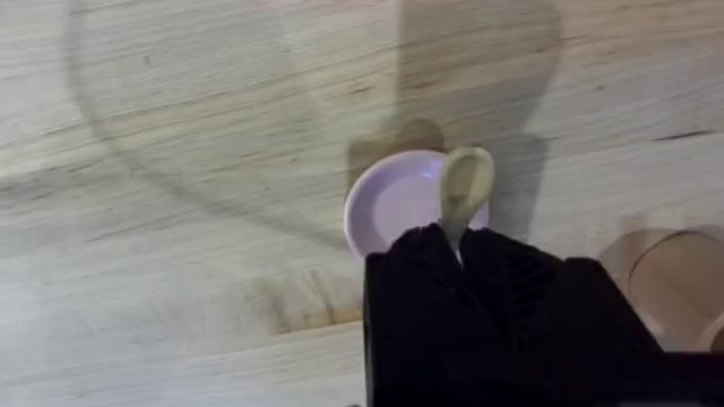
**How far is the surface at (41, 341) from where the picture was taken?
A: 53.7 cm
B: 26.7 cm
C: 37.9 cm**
B

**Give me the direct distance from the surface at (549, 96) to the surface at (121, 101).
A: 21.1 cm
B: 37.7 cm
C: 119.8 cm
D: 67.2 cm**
A

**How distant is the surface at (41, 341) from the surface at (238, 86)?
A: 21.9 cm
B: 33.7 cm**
A

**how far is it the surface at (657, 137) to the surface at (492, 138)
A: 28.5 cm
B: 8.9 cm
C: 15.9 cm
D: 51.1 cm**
B

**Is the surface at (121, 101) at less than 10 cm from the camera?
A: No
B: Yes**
A

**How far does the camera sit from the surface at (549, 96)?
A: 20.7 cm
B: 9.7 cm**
A

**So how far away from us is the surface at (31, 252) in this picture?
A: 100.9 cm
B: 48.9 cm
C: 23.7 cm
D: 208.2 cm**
C

